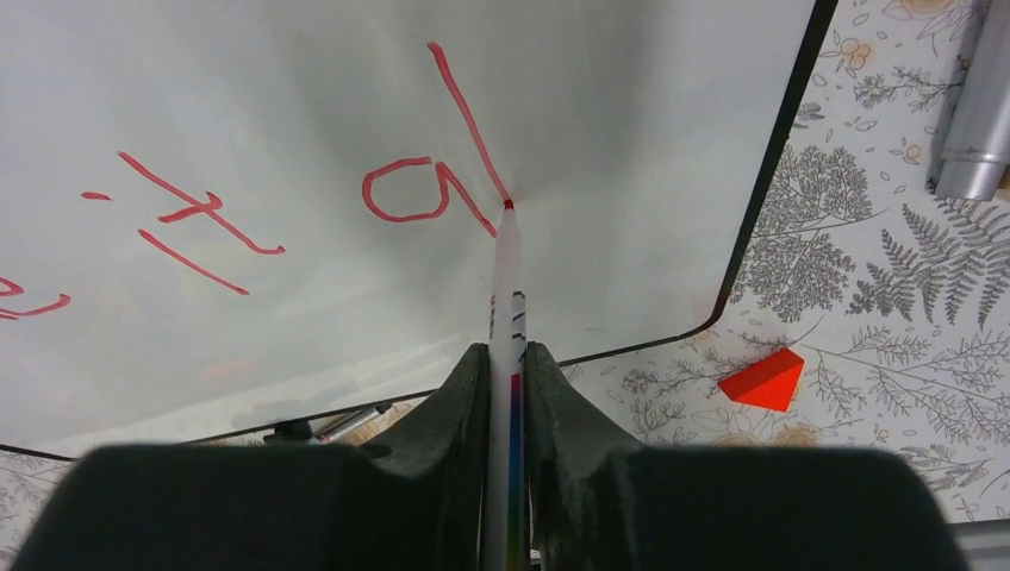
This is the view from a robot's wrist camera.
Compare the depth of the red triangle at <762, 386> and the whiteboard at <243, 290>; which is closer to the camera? The whiteboard
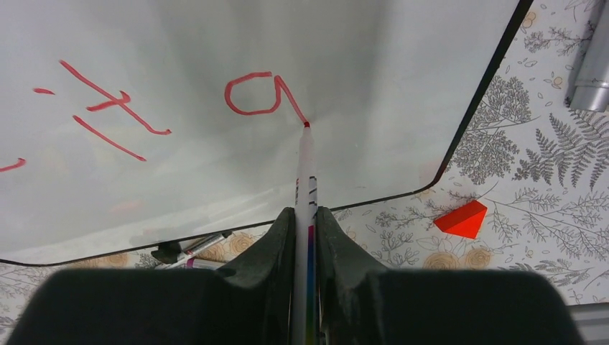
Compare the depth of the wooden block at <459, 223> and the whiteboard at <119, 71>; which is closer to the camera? The whiteboard
